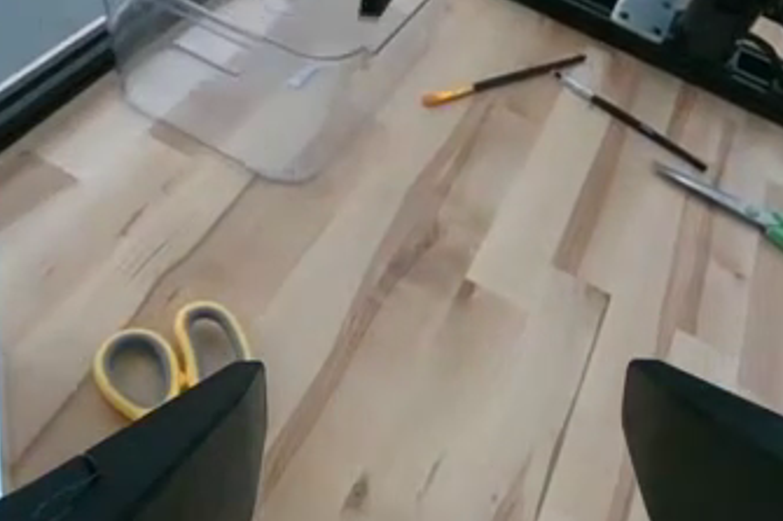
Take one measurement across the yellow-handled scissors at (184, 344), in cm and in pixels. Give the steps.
True size ≈ 7.3 cm
Edges: (99, 391), (232, 318)
Size in the image = √((232 − 99)² + (391 − 318)²) = 152 px
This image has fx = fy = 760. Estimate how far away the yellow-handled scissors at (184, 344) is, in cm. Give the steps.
Distance from the camera = focal length × true size / size in the image = 760 × 7.3 / 152 = 36.5 cm
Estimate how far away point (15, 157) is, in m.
0.442
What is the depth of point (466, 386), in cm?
41.4
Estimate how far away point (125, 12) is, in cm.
43.4
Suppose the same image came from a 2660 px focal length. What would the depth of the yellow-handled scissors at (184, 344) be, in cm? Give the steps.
Distance from the camera = focal length × true size / size in the image = 2660 × 7.3 / 152 = 127.8 cm
